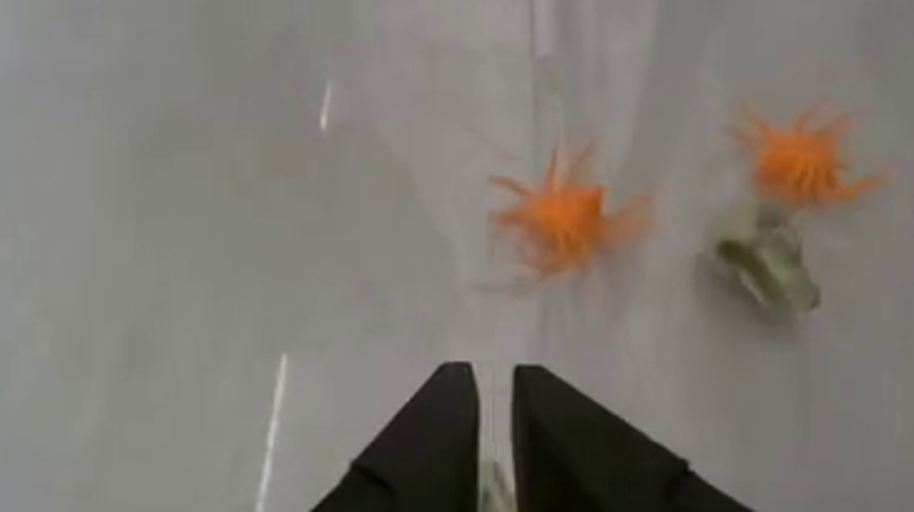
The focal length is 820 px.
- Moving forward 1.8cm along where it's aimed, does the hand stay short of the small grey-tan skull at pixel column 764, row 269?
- Yes.
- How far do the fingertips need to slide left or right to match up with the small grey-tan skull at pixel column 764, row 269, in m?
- 0.053m right.
